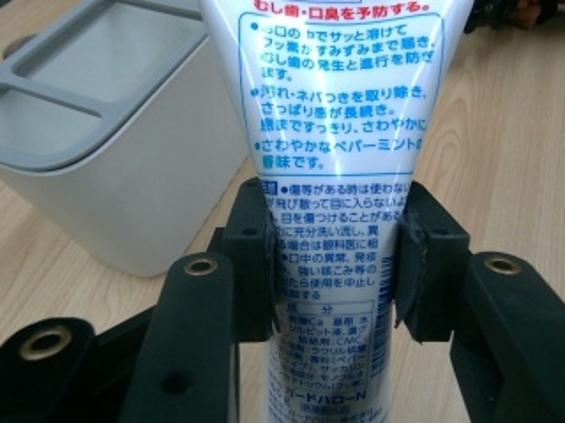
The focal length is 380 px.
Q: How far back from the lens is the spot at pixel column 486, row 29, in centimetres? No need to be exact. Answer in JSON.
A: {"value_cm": 34}
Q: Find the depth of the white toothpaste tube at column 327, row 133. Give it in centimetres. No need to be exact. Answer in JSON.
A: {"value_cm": 8}
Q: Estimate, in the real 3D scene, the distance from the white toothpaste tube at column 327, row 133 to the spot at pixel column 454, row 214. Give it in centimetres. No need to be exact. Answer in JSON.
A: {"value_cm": 19}
